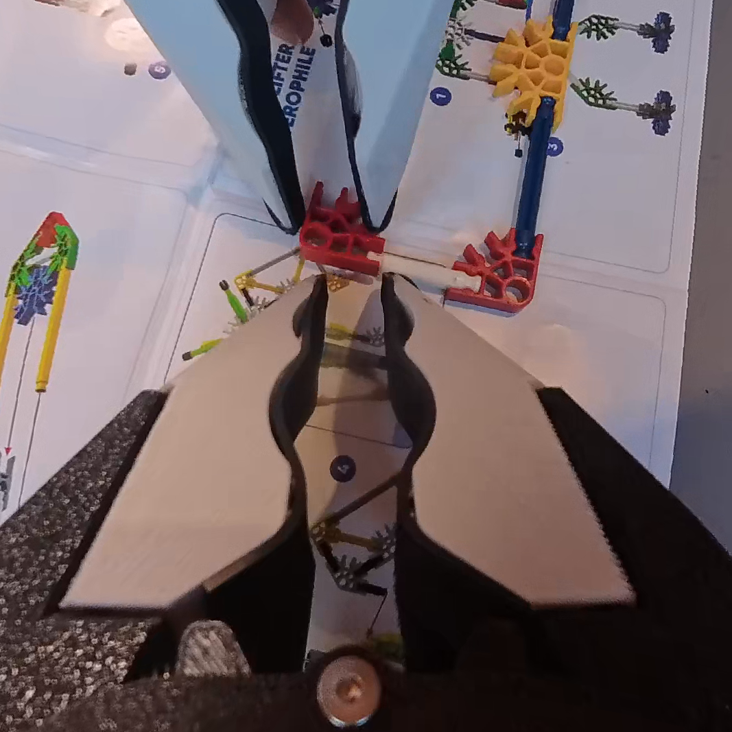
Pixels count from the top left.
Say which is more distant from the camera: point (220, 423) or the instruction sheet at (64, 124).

The instruction sheet at (64, 124)

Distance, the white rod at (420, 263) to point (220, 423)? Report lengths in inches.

About 3.5 inches

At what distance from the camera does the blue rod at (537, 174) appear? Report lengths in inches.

About 6.4 inches

